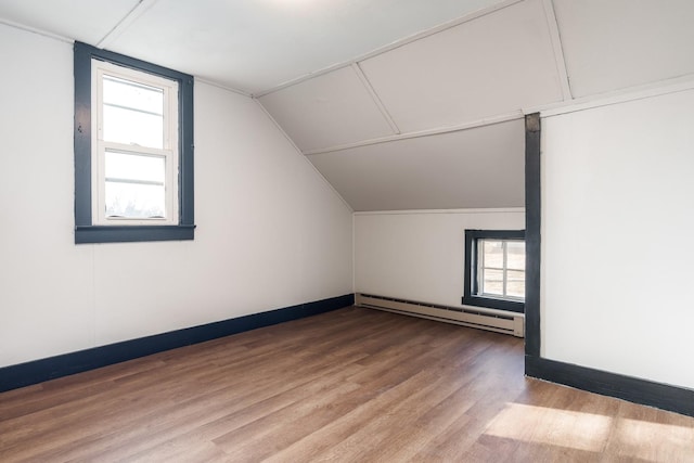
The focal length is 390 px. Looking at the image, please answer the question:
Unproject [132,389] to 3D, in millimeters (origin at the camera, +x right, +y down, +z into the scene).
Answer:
(-1280, 946, 2340)

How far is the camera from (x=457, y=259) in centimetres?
384

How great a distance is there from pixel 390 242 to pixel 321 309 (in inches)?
42.2

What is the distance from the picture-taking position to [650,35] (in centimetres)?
194

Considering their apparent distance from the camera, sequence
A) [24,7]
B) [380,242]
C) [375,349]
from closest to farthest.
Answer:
1. [24,7]
2. [375,349]
3. [380,242]

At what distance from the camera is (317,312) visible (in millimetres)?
4262

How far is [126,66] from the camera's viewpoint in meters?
2.81

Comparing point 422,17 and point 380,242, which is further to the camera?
point 380,242

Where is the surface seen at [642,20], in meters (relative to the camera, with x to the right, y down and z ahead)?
(1.44, -1.03, 1.91)

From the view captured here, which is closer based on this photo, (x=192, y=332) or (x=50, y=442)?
(x=50, y=442)

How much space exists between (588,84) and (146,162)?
119 inches

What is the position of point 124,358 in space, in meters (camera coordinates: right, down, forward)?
(-1.59, 0.91, 2.80)

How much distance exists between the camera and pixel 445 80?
8.81 feet

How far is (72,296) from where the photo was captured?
8.50 feet

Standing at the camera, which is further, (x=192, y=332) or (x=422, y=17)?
(x=192, y=332)

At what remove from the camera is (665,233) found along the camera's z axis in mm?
2088

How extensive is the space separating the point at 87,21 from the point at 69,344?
6.63 feet

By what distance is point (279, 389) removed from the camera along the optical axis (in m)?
2.35

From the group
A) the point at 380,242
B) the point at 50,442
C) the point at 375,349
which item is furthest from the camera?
the point at 380,242

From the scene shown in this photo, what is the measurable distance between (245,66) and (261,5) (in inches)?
34.6

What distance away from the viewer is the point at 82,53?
2598 mm

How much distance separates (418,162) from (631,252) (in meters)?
1.77

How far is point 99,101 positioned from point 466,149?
8.90ft
